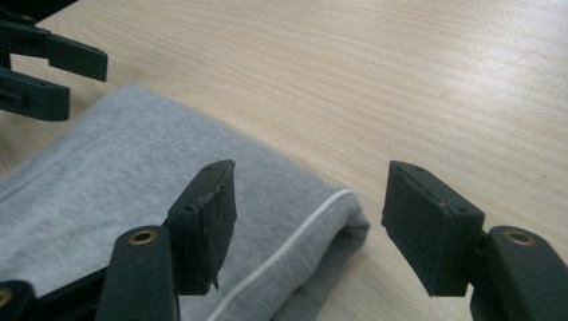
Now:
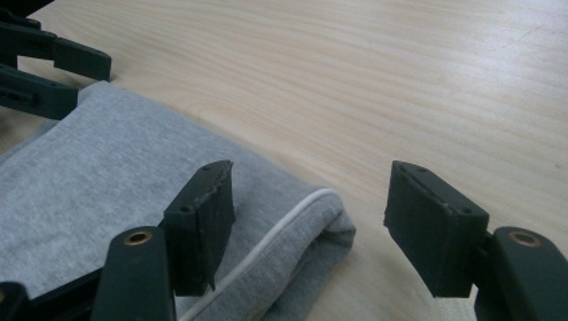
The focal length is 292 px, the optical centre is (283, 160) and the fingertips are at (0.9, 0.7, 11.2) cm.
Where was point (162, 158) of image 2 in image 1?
[200, 157]
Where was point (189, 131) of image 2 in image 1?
[222, 135]
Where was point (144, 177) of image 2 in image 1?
[184, 174]
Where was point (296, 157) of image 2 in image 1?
[313, 160]
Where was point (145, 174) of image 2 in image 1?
[185, 172]
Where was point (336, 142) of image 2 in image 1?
[350, 148]
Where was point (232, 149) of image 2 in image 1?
[262, 152]
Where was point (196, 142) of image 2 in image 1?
[229, 144]
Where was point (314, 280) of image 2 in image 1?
[333, 267]
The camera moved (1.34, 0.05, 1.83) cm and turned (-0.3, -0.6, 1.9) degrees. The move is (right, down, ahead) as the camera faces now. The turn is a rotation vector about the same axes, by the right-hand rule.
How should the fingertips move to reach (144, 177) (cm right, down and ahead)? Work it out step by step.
In image 1: (184, 174)
Lens distortion: small
Corrected for the turn = (184, 174) rotated by (0.3, 0.6, -1.9) degrees = (188, 176)
Disparity in x = 188 - 144 = 44 px
Pixels from centre = 188 - 283 = -95 px
Depth = (focal length * move right - pixels from centre * move ahead) / disparity = (292 * 1.34 - (-95) * 1.83) / 44 = (391.28 - (-173.85)) / 44 = 565.13 / 44 = 12.8 cm
Right of the camera = (x - centre x) * depth / focal length = (144 - 283) * 12.8 / 292 = -6.1 cm
Down from the camera = (y - centre y) * depth / focal length = (177 - 160) * 12.8 / 292 = 0.7 cm
From the fingertips = (right, down, depth) - fingertips = (-6.1, 0.7, 12.8) - (0.9, 0.7, 11.2) = (-7.0, 0.0, 1.6) cm
Would closing now pinch that exact spot? no
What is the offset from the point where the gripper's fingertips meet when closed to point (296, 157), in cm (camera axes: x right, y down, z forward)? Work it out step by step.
In image 1: (313, 160)
Lens distortion: small
Corrected for the turn = (313, 160) rotated by (0.3, 0.6, -1.9) degrees = (316, 157)
Disparity in x = 316 - 296 = 20 px
Pixels from centre = 316 - 283 = 33 px
Depth = (focal length * move right - pixels from centre * move ahead) / disparity = (292 * 1.34 - 33 * 1.83) / 20 = (391.28 - 60.39) / 20 = 330.89 / 20 = 16.5 cm
Right of the camera = (x - centre x) * depth / focal length = (296 - 283) * 16.5 / 292 = 0.7 cm
Down from the camera = (y - centre y) * depth / focal length = (157 - 160) * 16.5 / 292 = -0.2 cm
From the fingertips = (right, down, depth) - fingertips = (0.7, -0.2, 16.5) - (0.9, 0.7, 11.2) = (-0.2, -0.9, 5.3) cm
Would closing now pinch that exact spot? no
